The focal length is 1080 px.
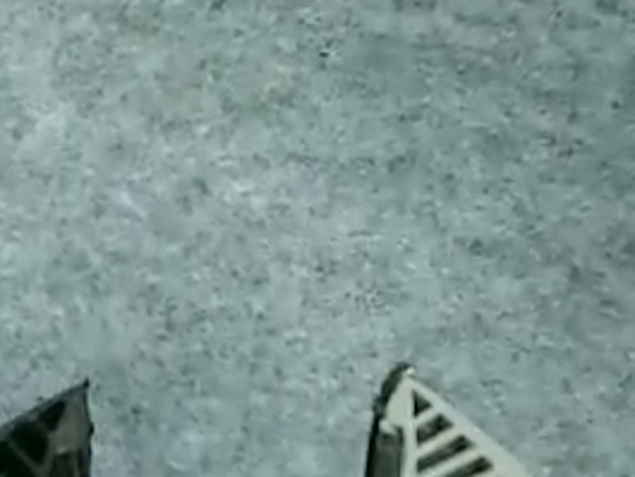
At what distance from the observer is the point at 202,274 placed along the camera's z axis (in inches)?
7.08

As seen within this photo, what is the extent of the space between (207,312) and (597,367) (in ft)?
0.20

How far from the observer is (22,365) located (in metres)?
0.17

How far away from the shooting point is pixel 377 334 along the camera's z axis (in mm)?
175

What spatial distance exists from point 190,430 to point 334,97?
0.06 m

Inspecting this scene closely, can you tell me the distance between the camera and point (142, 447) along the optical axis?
168 mm

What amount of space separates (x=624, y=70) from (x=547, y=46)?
13mm

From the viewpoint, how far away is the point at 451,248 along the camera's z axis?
180mm

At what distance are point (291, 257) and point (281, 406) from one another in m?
0.03

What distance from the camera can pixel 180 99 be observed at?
0.633 feet

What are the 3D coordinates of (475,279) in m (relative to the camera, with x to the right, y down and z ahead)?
(0.025, 0.006, 0.177)

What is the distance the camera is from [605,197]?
0.18m

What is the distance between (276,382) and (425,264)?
31mm

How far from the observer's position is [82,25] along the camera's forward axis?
200 millimetres

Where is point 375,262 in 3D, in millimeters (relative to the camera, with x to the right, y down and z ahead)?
(9, 4, 180)

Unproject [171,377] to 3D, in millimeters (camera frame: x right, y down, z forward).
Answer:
(-23, 22, 173)

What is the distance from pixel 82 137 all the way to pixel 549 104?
0.08 metres

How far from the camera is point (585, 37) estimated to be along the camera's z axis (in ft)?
0.63
